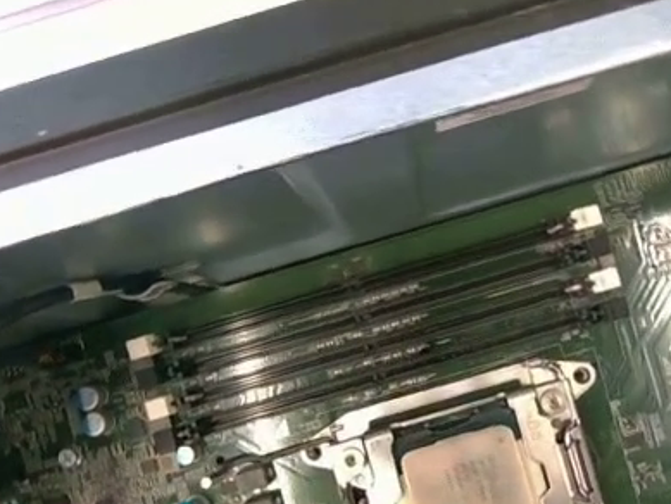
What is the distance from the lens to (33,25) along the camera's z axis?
0.284 metres

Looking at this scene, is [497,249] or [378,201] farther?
[497,249]

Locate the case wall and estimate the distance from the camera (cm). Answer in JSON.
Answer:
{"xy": [380, 102], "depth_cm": 8.6}

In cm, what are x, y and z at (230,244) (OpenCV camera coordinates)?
(-2.8, -0.2, 19.3)

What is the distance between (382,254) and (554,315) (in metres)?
0.061

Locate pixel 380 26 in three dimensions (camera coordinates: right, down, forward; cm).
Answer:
(0.6, -2.7, 8.6)

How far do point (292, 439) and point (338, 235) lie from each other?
7.2 cm

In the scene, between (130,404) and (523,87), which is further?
(130,404)

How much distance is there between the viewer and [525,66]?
0.085m

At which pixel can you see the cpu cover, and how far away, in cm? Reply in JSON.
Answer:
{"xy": [575, 491], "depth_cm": 21.1}

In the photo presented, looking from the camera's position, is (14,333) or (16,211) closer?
(16,211)

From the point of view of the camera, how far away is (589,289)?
212mm

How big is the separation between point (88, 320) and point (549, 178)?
15.9cm

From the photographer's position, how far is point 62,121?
0.090 m

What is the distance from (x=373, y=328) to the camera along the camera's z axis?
0.230 m

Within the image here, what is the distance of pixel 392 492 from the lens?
0.714ft

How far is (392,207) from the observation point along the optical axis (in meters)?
0.193

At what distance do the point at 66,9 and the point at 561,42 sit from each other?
0.811 ft

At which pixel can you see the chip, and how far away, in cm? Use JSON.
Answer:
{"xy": [463, 491], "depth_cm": 21.4}

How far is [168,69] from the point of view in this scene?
3.49 inches
